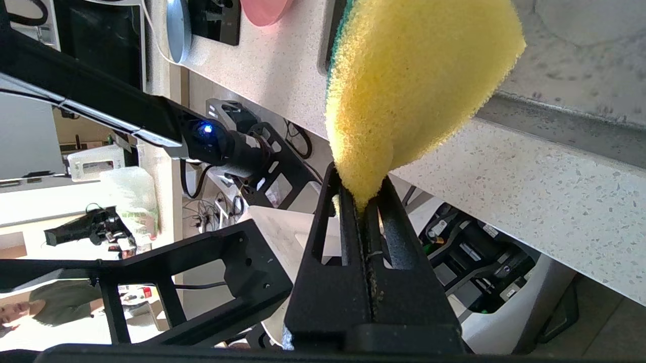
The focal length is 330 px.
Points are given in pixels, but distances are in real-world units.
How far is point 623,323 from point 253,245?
123.4 centimetres

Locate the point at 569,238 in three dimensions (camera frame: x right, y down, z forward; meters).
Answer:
(0.228, 0.052, 0.299)

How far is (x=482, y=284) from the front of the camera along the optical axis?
1126mm

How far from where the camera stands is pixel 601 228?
0.280 metres

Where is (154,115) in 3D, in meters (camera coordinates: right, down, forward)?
(-0.260, -0.102, 0.492)

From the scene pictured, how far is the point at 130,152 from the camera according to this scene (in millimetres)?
1860

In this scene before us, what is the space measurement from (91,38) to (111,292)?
4.323 ft

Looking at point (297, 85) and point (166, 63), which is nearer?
point (297, 85)

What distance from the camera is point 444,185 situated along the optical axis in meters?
0.392

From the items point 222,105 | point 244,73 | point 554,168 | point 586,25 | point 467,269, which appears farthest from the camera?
point 222,105

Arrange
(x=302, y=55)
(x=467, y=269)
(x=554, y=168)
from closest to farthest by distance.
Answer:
(x=554, y=168), (x=302, y=55), (x=467, y=269)

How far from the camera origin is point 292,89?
1.974 ft

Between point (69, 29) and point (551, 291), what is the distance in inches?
69.56

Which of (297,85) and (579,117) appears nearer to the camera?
(579,117)

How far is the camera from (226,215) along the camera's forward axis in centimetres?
303.5

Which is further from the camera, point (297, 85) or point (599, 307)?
point (599, 307)

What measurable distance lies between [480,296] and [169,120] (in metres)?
1.121

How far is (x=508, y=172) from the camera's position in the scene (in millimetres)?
333

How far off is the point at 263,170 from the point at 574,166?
0.524 m

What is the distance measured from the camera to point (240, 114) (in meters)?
2.361

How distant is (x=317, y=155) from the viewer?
1.986 m

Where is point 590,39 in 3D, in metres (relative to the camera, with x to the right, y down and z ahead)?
(0.346, -0.186, 0.417)

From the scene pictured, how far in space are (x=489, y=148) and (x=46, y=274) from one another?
40.9 centimetres
